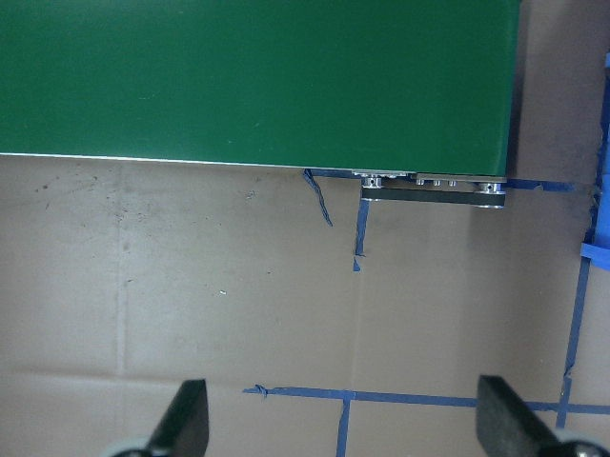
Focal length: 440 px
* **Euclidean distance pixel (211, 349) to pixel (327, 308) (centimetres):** 13.3
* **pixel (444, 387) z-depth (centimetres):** 47.9
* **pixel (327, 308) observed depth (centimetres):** 47.0
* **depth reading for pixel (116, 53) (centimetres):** 37.3
